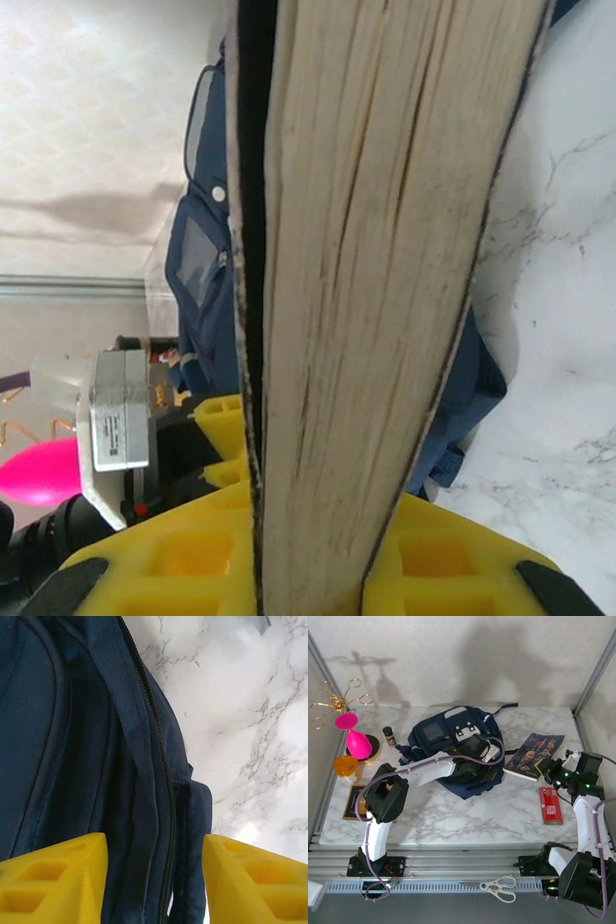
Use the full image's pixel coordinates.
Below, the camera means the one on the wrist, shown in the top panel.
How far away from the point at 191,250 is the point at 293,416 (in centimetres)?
54.2

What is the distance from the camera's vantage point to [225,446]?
11.13 inches

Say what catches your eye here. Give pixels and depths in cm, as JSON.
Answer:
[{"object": "bag", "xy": [194, 276], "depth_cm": 57.1}]

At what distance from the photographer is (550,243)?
0.258 meters

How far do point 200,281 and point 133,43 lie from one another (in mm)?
258

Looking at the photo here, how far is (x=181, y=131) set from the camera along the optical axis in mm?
663

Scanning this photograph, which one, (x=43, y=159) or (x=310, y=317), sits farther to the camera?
(x=43, y=159)

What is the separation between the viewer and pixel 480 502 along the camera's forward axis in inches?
11.60

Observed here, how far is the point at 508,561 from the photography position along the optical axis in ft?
0.205

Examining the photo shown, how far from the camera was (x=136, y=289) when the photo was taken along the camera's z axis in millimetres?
1018

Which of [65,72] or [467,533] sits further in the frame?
[65,72]

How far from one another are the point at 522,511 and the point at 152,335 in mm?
773

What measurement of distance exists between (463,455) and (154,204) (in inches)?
25.75

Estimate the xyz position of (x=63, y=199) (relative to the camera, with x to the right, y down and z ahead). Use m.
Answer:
(-0.358, -0.159, 0.740)

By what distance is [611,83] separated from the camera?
0.758 ft

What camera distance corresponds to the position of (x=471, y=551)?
0.067 m

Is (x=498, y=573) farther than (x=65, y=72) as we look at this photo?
No

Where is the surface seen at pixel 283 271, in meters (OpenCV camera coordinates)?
(-0.002, -0.004, 0.051)
